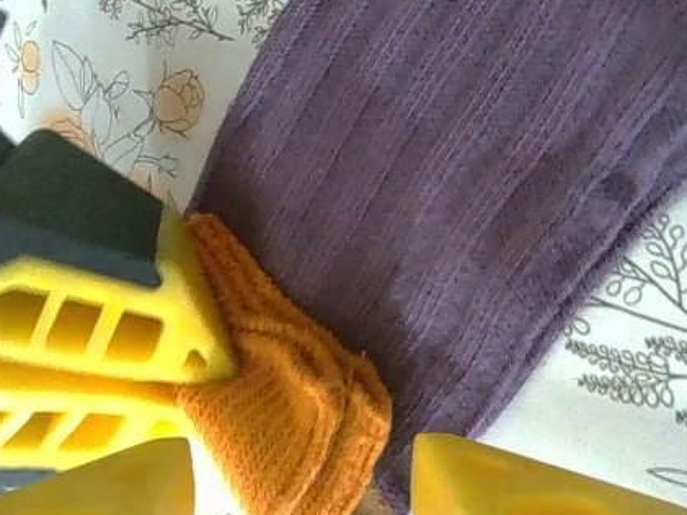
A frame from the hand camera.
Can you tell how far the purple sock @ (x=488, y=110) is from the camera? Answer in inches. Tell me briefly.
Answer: Estimated at 4.8 in.
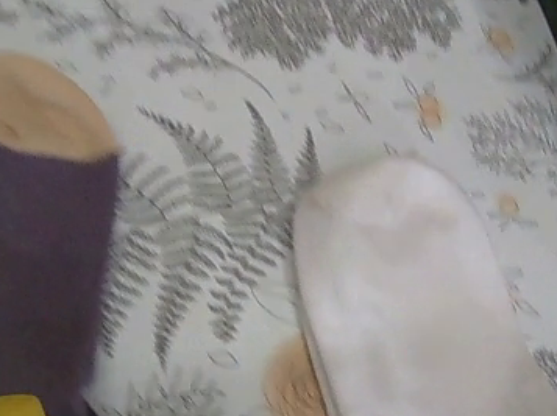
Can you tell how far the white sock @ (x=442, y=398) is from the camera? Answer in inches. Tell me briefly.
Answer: Estimated at 8.5 in.
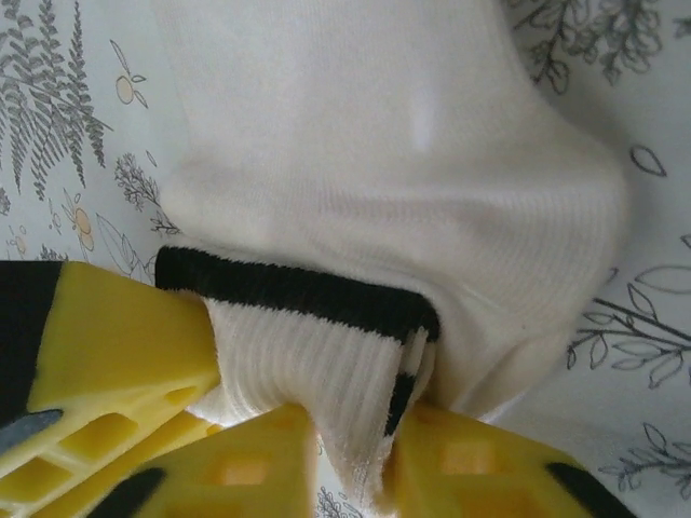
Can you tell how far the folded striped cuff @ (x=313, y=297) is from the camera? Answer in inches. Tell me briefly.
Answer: Estimated at 3.3 in.
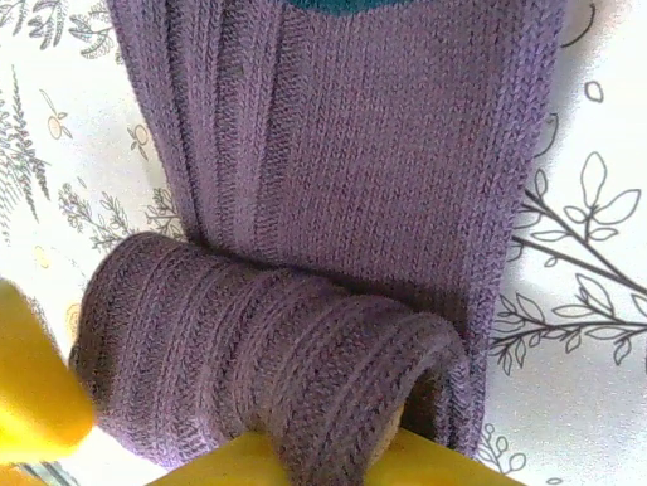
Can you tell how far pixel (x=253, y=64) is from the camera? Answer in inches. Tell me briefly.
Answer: Estimated at 3.6 in.
